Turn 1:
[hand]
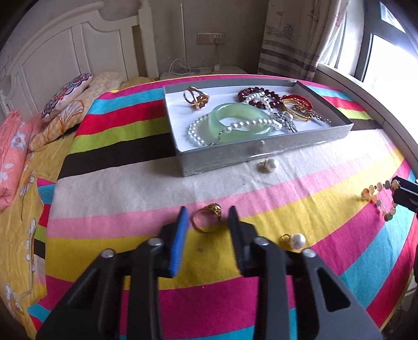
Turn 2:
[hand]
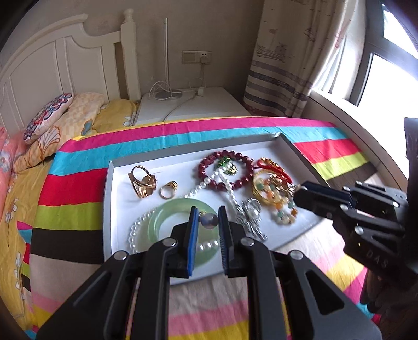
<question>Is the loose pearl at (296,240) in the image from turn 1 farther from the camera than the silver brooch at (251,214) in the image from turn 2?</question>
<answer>No.</answer>
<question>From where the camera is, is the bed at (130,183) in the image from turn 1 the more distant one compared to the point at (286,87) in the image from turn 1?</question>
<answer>No.</answer>
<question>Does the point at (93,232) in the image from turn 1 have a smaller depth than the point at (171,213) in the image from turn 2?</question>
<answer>Yes.</answer>
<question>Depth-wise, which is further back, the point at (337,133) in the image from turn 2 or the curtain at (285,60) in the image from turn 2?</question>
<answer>The curtain at (285,60) in the image from turn 2.</answer>
